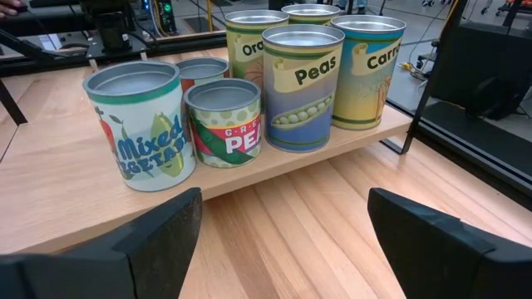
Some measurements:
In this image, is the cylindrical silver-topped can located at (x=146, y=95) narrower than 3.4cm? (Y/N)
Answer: N
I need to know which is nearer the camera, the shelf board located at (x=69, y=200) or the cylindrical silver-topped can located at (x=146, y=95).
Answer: the cylindrical silver-topped can
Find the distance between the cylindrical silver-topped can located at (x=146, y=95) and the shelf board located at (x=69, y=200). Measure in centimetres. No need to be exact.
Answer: 11cm
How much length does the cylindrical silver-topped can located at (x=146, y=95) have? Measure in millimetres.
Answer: 102mm
